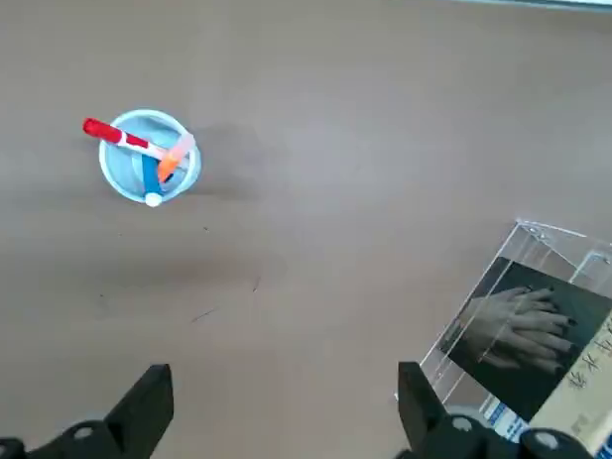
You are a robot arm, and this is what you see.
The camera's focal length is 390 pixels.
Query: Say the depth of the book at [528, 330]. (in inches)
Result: 18.2
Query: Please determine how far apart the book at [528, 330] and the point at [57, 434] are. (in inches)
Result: 24.1
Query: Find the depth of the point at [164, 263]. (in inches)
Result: 19.2
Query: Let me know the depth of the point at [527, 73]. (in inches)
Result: 20.5
